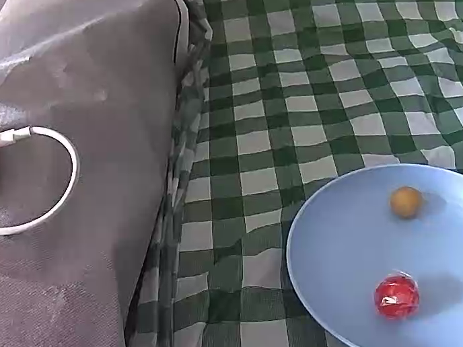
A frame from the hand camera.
Operator: I want a half-size crop that excludes the red fruit at 396,295. Which half do I discard, left or right?
Robot: right
Operator: Which is safer from a crop that removes the top part of the photo, the tan fruit at 405,203 or the red fruit at 396,295?
Robot: the red fruit
